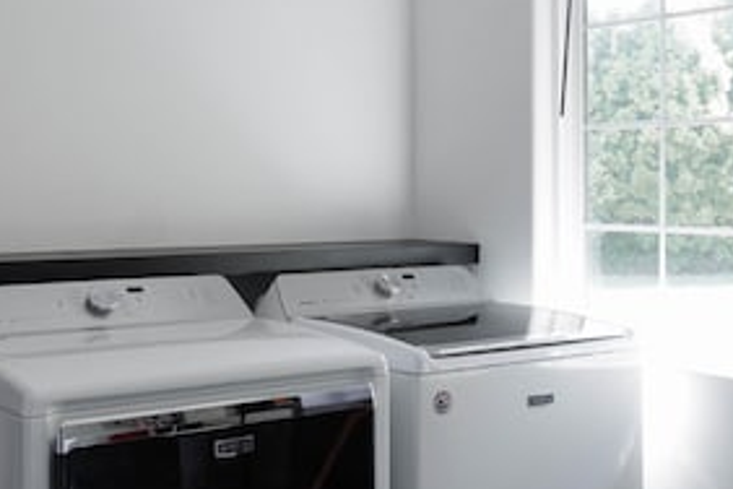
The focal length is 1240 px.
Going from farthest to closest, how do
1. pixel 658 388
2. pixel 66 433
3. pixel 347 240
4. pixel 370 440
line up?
pixel 347 240 > pixel 658 388 > pixel 370 440 > pixel 66 433

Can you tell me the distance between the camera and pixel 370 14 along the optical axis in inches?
144

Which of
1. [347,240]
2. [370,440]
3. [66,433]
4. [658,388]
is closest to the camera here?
[66,433]

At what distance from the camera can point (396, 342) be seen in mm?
2614

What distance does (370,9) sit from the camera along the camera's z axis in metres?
3.65

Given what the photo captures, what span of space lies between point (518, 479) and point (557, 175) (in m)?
1.01

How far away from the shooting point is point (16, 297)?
257 cm

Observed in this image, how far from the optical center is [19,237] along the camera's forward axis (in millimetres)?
3004

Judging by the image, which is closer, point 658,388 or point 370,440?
point 370,440

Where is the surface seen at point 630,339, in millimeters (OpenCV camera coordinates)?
(619, 223, 2895)

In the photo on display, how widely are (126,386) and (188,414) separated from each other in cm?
13

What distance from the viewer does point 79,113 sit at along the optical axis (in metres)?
3.09

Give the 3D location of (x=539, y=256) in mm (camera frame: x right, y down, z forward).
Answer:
(463, 32, 3324)

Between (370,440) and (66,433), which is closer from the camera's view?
(66,433)

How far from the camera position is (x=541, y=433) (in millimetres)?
2698

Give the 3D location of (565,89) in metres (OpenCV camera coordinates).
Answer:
(0.53, -0.41, 3.36)

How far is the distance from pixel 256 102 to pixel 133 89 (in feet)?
1.19

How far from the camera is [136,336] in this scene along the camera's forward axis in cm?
255

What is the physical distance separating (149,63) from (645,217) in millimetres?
1329

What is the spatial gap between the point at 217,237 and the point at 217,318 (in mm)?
560

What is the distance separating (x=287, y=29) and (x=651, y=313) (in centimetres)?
125

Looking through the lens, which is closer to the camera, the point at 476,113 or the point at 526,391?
the point at 526,391

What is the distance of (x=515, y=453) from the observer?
8.71 ft
